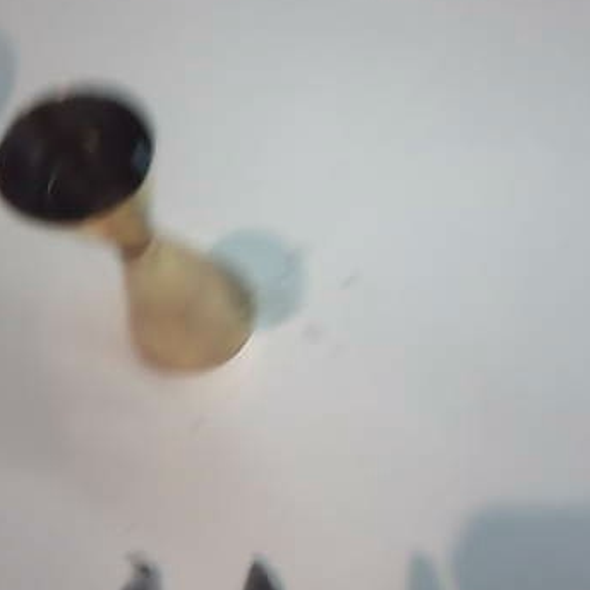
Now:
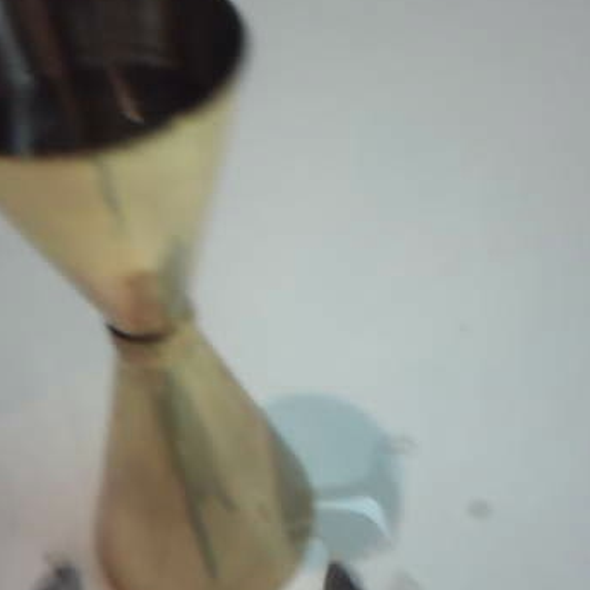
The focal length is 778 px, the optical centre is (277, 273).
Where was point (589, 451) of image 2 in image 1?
[413, 231]
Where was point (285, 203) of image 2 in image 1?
[203, 87]
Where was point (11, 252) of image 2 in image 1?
hidden
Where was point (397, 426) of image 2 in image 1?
[298, 238]
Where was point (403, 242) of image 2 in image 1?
[290, 104]
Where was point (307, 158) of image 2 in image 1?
[213, 44]
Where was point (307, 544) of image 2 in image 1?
[255, 318]
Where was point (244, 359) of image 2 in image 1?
[197, 212]
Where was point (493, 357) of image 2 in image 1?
[354, 180]
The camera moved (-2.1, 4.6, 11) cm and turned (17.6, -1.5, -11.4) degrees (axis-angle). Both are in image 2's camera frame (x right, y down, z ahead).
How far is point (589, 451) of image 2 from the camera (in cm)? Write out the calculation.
In image 1: (413, 231)
Lens distortion: small
Corrected for the turn = (413, 231) rotated by (-17.6, 1.5, 11.4) degrees = (421, 505)
Disparity in x = 421 - 589 = -168 px
Pixels from centre = 421 - 277 = 144 px
Depth = (focal length * move right - pixels from centre * move ahead) / disparity = (778 * (-2.1) - 144 * 11) / (-168) = (-1633.8 - 1584) / (-168) = -3217.8 / (-168) = 19.2 cm
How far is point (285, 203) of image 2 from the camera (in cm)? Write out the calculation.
In image 1: (203, 87)
Lens distortion: small
Corrected for the turn = (203, 87) rotated by (-17.6, 1.5, 11.4) degrees = (239, 320)
Disparity in y = 320 - 203 = 117 px
Pixels from centre = 320 - 273 = 47 px
Depth = (focal length * move down - pixels from centre * move ahead) / disparity = (778 * 4.6 - 47 * 11) / 117 = (3578.8 - 517) / 117 = 3061.8 / 117 = 26.2 cm
